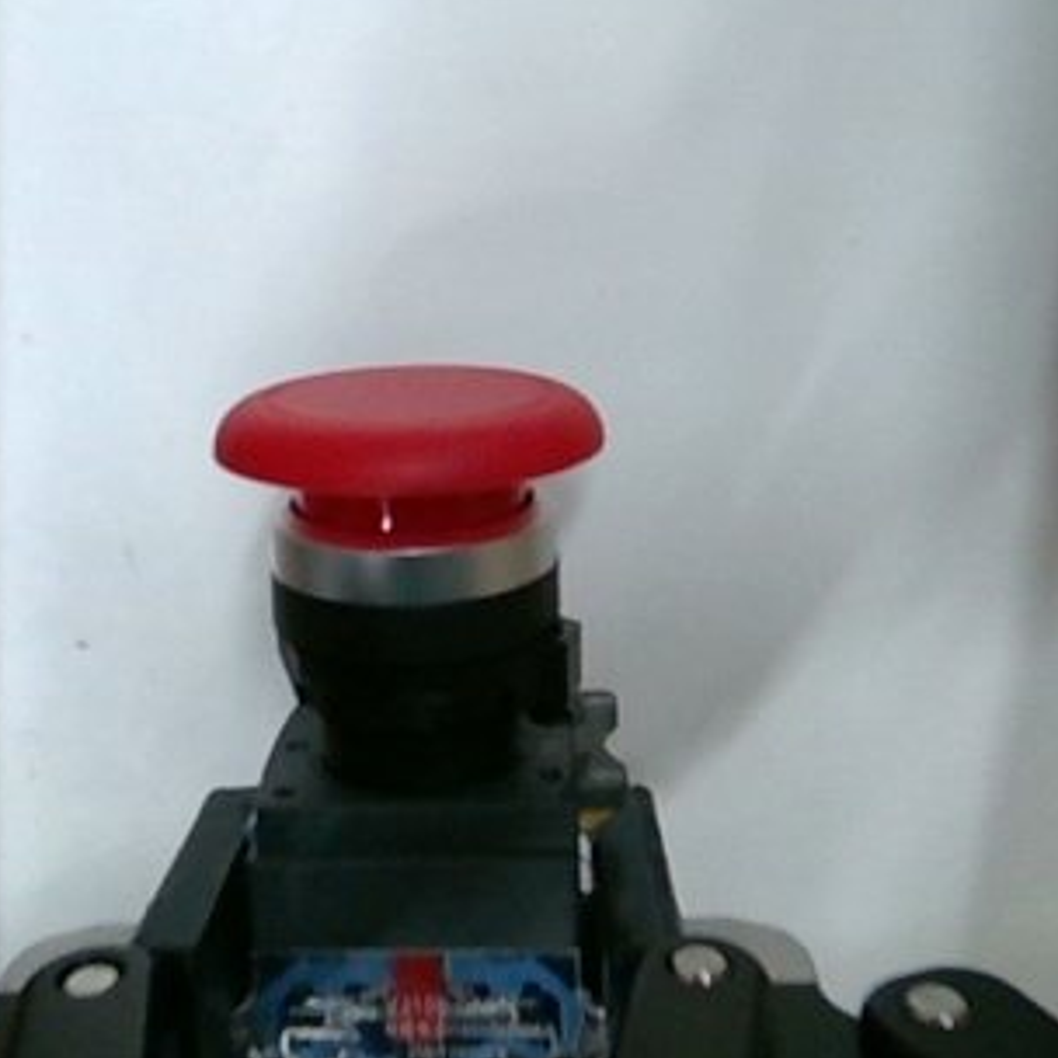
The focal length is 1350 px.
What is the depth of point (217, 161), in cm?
18.7
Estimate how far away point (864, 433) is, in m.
0.199
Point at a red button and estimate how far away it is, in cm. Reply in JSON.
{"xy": [405, 457], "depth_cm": 13.0}
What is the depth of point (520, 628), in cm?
13.6
